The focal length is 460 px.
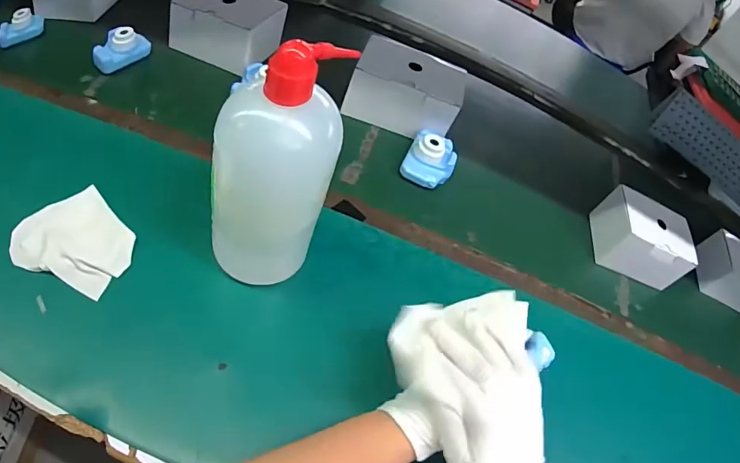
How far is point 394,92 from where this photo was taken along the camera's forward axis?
574mm

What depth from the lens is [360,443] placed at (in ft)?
1.048

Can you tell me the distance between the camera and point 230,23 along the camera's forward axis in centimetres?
53.9

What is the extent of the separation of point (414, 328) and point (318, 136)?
0.540 feet

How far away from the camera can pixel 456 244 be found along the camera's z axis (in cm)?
53.4

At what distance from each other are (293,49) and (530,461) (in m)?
0.342

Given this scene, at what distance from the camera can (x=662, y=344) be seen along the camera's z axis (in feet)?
1.759

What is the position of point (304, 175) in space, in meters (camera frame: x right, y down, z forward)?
(-0.048, -0.042, 0.340)

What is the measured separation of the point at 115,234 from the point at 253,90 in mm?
211

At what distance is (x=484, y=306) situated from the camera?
355 mm

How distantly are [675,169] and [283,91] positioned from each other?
85.0cm

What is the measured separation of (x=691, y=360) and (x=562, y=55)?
2.434 feet

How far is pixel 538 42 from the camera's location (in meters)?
0.989

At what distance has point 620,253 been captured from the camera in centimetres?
56.8

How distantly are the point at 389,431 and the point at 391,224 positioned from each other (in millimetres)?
248

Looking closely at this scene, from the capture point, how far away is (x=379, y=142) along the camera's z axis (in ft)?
1.981

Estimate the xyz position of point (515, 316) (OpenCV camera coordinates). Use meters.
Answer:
(0.115, 0.066, 0.352)

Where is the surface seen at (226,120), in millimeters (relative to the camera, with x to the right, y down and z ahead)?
(-103, -81, 313)
